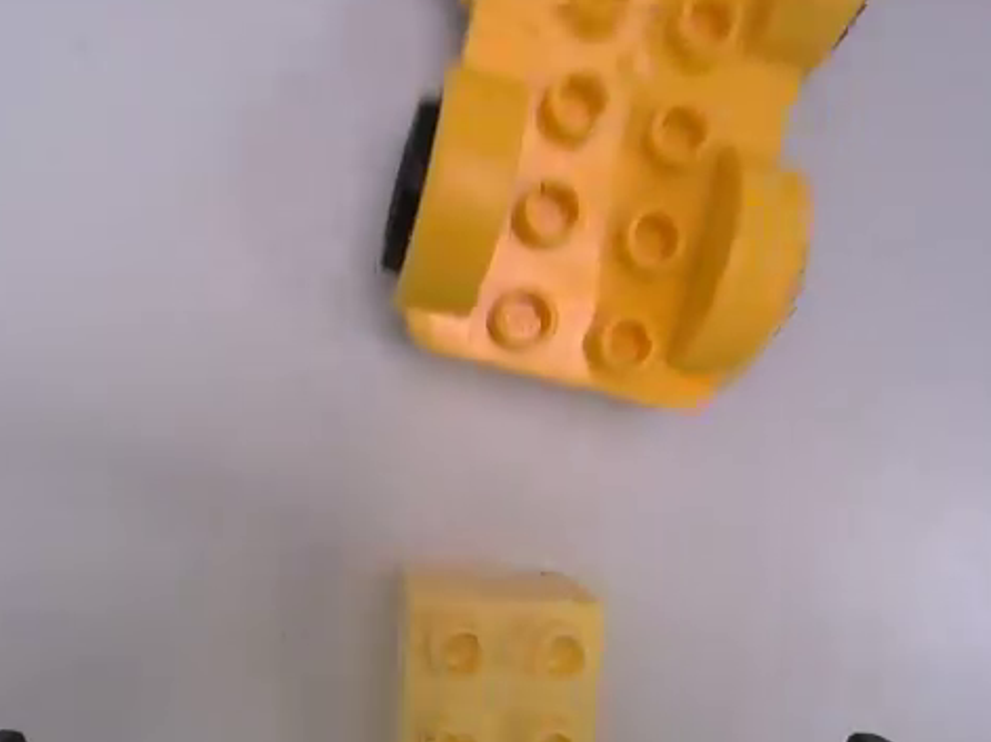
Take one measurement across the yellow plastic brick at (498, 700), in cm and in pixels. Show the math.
Real size ~ 3.2 cm
Edge pixels: (401, 696), (595, 705)
Apparent size = sqrt((595 - 401)**2 + (705 - 696)**2) = 194 px
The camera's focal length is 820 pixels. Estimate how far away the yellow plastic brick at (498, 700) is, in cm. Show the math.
Depth = focal length * real size / apparent size = 820 * 3.2 / 194 = 13.5 cm
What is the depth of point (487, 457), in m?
0.148
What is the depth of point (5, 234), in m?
0.133
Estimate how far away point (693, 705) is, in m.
0.159
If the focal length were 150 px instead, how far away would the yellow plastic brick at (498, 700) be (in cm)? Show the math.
Depth = focal length * real size / apparent size = 150 * 3.2 / 194 = 2.5 cm
